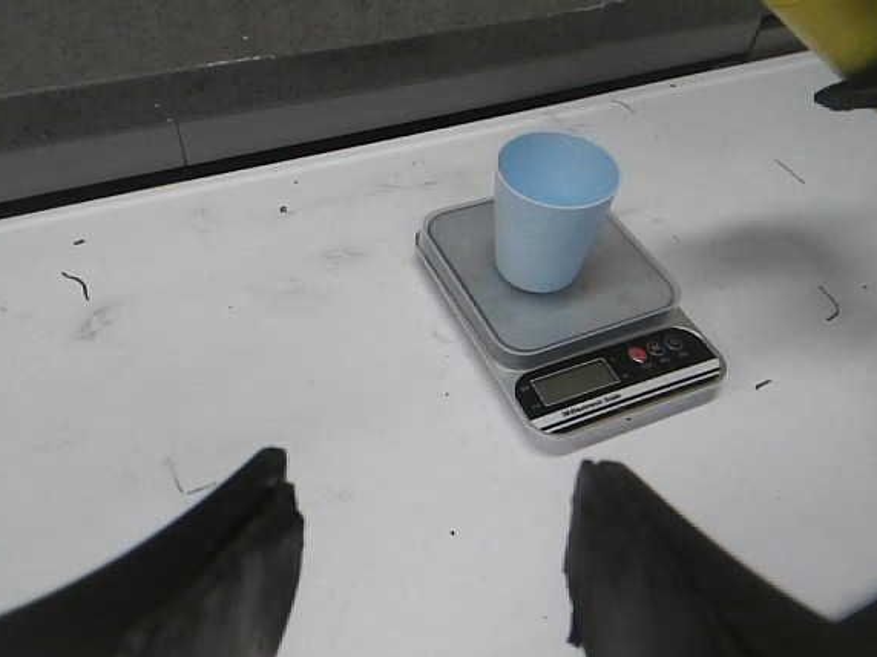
In the real world, how long is the cup? Measure in cm. 10 centimeters
Grasp planning: width of the cup? Measure in cm. 7 centimeters
How much distance lies between the cup seen at (552,212) and the scale seen at (572,313), point to point? Measure in cm. 8 centimeters
What depth does the camera see the cup at? Measure in cm. 43 centimeters
